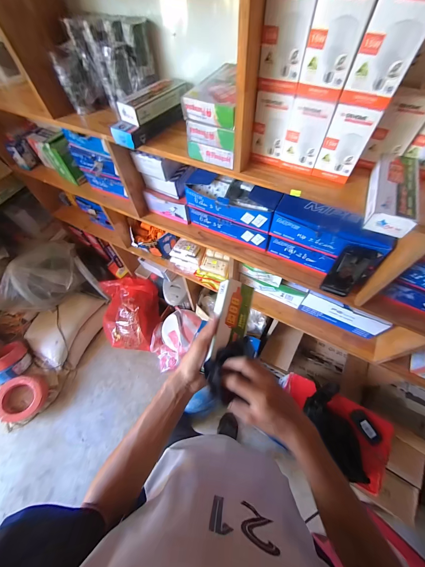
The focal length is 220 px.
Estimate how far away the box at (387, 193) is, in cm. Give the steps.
Edge pixels: (398, 156), (389, 236)
Real size across the view ≈ 14.5 cm
Size in pixels = √((398 − 389)² + (236 − 156)²) = 81 px
Distance = focal length × real size / size in pixels = 220 × 14.5 / 81 = 39.4 cm
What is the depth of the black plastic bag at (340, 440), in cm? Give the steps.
Edge pixels: (314, 393), (368, 483)
Real size across the view ≈ 36.6 cm
Size in pixels = √((368 − 314)² + (483 − 393)²) = 105 px
Distance = focal length × real size / size in pixels = 220 × 36.6 / 105 = 76.7 cm
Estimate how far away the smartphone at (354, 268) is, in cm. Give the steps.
Edge pixels: (367, 248), (333, 294)
Real size across the view ≈ 15.2 cm
Size in pixels = √((367 − 333)² + (294 − 248)²) = 57 px
Distance = focal length × real size / size in pixels = 220 × 15.2 / 57 = 58.7 cm
